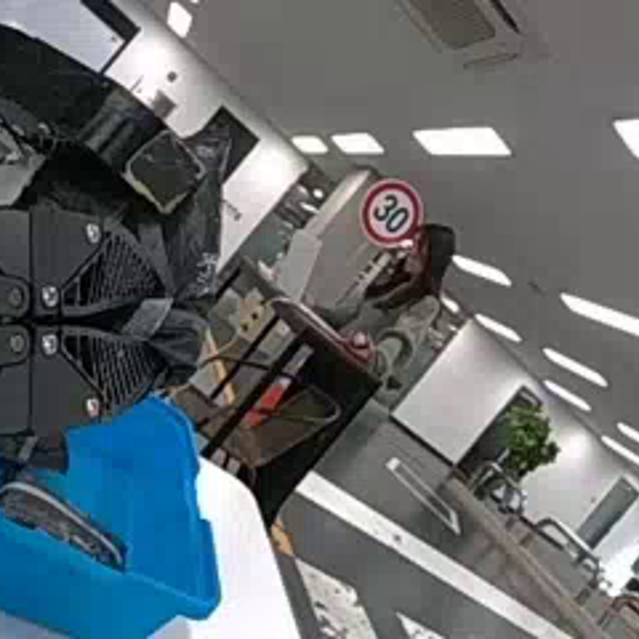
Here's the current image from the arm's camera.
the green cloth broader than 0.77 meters I can't spot any green cloth.
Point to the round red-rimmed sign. x=390, y=211
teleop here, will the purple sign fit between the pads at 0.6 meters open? This photo doesn't show any purple sign.
